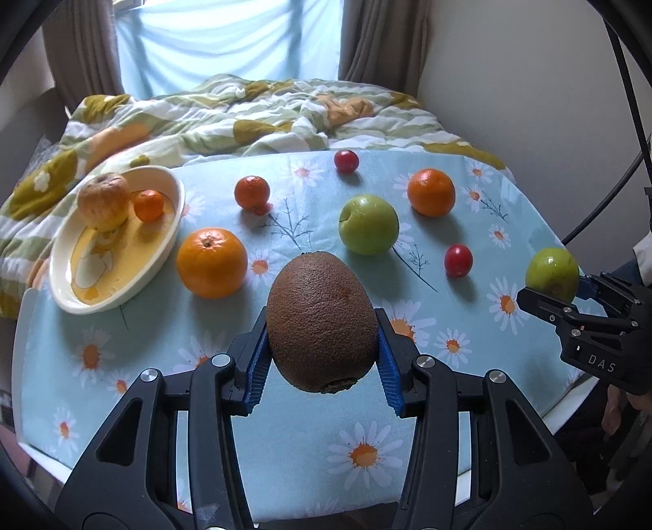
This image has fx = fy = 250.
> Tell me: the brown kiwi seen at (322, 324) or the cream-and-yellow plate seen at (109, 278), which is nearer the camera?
The brown kiwi
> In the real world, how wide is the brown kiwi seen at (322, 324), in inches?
1.8 in
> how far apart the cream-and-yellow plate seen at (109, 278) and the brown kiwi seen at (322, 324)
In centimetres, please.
24.0 cm
